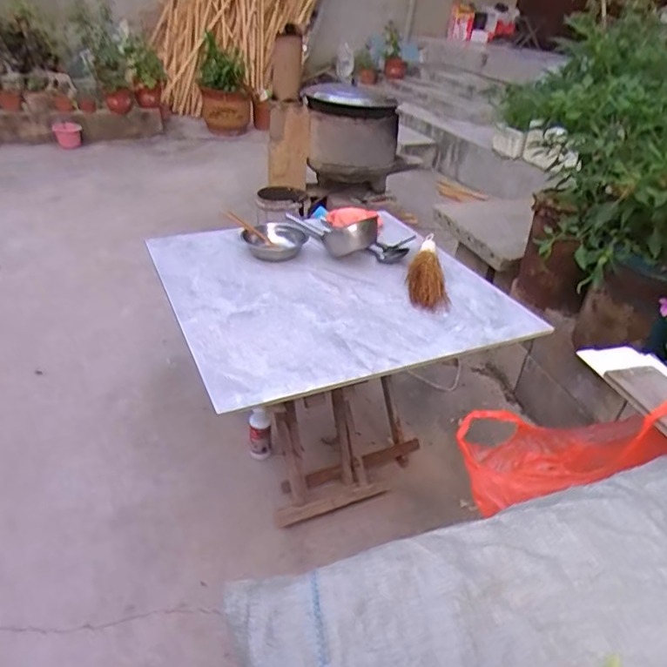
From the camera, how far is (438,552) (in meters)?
0.476

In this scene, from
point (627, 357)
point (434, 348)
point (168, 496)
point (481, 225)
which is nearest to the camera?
point (627, 357)

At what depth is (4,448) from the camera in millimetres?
1477

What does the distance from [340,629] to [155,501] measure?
1.028m

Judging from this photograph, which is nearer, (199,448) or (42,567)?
(42,567)

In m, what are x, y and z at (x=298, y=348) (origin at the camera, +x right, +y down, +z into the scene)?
(-0.073, 0.031, 1.091)

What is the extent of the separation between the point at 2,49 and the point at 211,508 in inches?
88.13

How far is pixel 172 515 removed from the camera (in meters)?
1.297

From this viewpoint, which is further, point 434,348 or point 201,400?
point 201,400

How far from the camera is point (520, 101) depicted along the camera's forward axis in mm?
1541

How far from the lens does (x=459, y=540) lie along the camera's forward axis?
489 mm

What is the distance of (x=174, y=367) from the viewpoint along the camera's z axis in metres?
1.779

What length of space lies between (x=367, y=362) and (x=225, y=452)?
604 millimetres

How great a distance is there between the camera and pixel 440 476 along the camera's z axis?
154.2cm

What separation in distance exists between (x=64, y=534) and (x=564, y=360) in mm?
1426

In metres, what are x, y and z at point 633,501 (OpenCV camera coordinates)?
(0.304, 0.170, 0.535)

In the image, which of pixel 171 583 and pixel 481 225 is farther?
pixel 481 225

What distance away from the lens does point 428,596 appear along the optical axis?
1.446 feet

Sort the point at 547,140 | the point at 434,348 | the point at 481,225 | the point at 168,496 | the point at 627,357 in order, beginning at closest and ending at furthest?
the point at 627,357
the point at 434,348
the point at 168,496
the point at 547,140
the point at 481,225

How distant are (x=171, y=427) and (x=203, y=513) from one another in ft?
0.982

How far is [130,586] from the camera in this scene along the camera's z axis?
1176 mm

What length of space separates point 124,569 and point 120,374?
0.718m

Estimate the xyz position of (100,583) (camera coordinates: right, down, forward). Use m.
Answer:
(-0.519, 0.558, 1.180)
